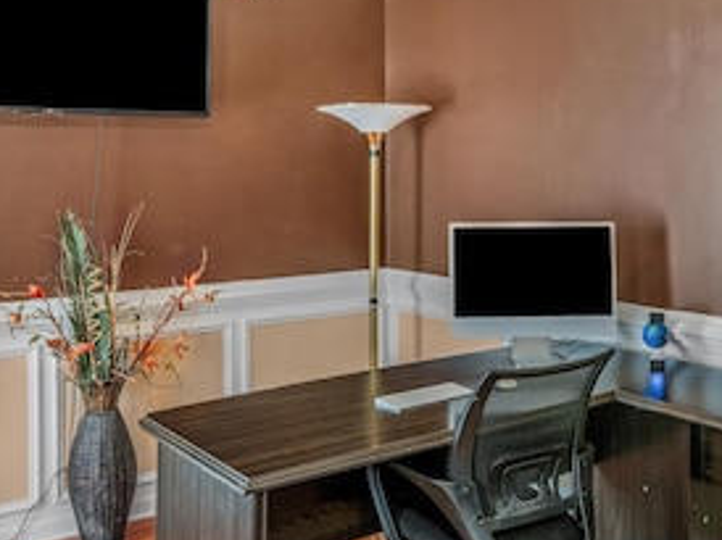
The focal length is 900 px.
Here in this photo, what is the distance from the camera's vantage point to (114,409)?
11.2ft

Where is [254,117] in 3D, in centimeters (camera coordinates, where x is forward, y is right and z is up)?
(386, -45, 66)

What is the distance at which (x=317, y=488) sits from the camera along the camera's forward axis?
8.46 ft

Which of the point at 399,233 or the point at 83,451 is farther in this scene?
the point at 399,233

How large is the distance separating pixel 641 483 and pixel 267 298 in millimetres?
1723

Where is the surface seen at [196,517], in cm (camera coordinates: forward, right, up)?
(223, -37, -56)

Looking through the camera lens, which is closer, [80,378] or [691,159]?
[691,159]

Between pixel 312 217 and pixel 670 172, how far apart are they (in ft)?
5.55

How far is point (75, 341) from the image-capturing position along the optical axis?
3.38 m

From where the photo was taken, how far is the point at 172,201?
12.1 ft

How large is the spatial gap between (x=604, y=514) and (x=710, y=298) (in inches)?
33.6

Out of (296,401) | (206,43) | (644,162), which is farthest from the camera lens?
(206,43)

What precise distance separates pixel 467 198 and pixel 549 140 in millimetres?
533

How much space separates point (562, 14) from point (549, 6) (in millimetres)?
77

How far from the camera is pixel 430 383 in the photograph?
2.68 metres

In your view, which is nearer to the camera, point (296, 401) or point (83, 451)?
point (296, 401)

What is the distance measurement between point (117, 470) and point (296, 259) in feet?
3.73

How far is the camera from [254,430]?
2276 millimetres

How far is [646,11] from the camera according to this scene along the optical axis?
9.55ft

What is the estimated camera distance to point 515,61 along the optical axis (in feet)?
11.3

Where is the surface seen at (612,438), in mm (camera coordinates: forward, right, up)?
(3054, 844, -553)

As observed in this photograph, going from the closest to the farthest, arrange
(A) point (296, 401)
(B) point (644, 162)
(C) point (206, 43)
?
(A) point (296, 401)
(B) point (644, 162)
(C) point (206, 43)

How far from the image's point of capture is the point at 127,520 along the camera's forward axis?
3.57 meters
